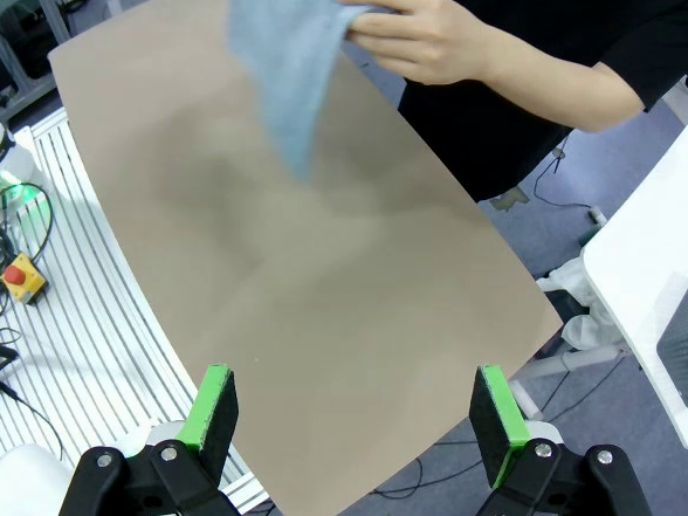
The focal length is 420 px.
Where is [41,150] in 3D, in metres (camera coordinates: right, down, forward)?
(-0.763, -0.276, 0.854)

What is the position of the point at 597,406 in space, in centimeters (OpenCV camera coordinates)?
(113.4, 65.8, 157.5)

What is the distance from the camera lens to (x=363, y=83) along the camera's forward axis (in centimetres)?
85.3

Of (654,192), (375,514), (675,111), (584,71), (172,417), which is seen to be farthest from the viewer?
(675,111)

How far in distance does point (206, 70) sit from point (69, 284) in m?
0.54

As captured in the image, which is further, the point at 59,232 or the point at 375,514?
the point at 375,514

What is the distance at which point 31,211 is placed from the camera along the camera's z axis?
2.616 feet

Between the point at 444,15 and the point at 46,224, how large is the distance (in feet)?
2.96

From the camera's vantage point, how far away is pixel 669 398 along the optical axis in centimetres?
70.0

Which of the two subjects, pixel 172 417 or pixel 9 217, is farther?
pixel 9 217

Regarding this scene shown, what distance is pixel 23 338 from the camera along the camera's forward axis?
27.86 inches

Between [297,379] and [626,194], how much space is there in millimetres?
2247

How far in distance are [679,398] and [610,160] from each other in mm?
1828

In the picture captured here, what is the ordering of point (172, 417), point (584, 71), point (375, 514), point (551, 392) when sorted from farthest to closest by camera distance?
point (551, 392) > point (375, 514) > point (172, 417) > point (584, 71)

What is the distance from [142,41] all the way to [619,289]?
1.21 metres

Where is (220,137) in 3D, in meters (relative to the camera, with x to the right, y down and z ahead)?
(-0.234, -0.230, 0.763)

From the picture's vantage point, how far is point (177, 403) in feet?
2.37

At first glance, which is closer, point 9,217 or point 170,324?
point 170,324

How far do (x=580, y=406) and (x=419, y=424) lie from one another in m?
1.36

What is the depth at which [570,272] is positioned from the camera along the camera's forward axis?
1.30 m

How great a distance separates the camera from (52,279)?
29.98 inches

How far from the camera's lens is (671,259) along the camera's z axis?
32.43 inches

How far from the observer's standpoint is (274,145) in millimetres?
768
